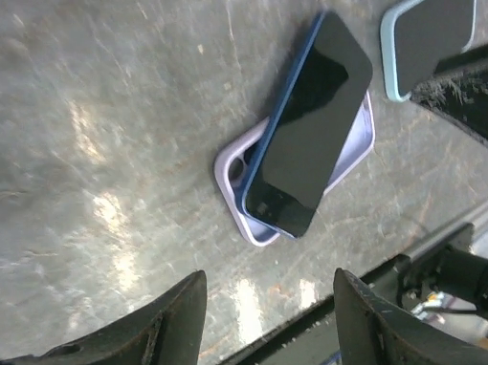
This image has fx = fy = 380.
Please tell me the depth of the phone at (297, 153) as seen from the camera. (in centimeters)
25 centimeters
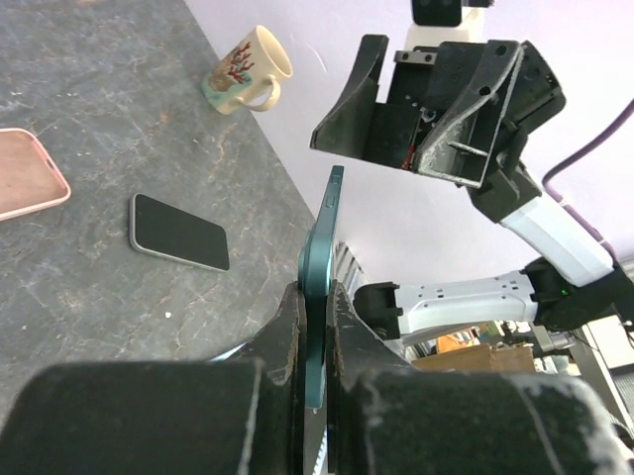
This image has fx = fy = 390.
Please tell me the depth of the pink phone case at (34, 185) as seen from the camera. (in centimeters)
35 centimeters
